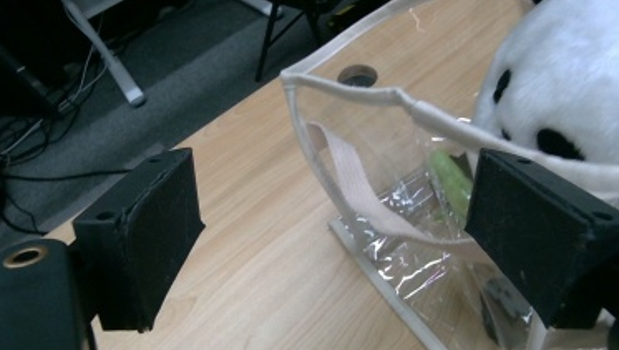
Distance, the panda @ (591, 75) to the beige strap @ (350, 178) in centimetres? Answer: 12.9 cm.
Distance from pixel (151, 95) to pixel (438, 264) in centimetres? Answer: 159.7 cm.
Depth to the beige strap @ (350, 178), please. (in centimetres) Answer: 22.6 cm.
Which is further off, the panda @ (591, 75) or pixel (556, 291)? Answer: The panda @ (591, 75).
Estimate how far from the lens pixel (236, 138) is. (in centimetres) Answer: 42.9 cm.
